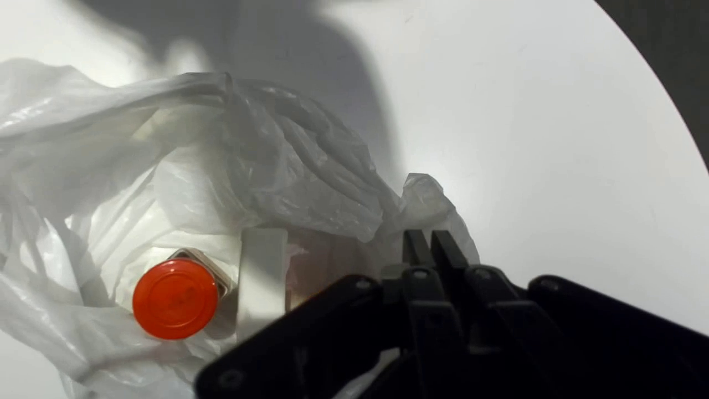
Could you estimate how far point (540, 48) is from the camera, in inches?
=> Approximately 17.3 inches.
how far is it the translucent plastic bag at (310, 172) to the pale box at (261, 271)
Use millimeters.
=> It's about 81 millimeters.
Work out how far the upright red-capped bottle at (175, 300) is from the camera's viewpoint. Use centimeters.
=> It's roughly 22.2 centimeters from the lens.
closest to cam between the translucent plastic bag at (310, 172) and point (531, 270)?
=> Should be the translucent plastic bag at (310, 172).
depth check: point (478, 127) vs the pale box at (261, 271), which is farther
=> The more distant is point (478, 127).
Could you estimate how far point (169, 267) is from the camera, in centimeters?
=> Maybe 22.4 centimeters.
